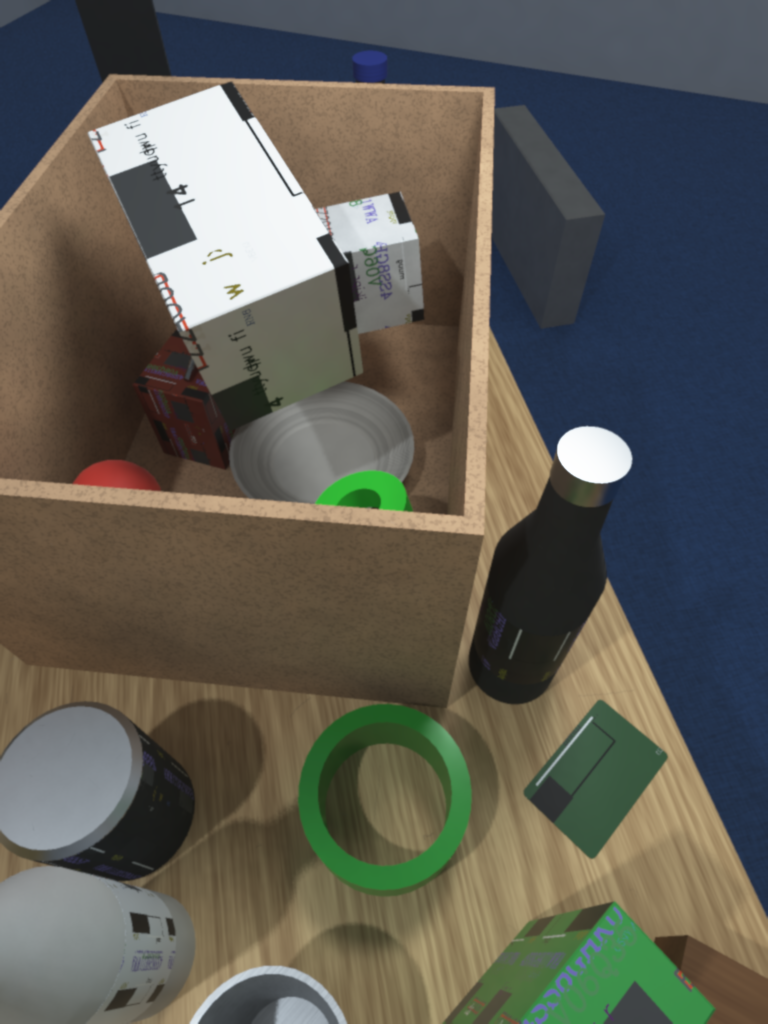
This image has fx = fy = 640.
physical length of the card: 3.3 inches.
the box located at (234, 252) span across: 3.6 inches.
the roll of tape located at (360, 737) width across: 3.9 inches.
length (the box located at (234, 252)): 7.5 inches.
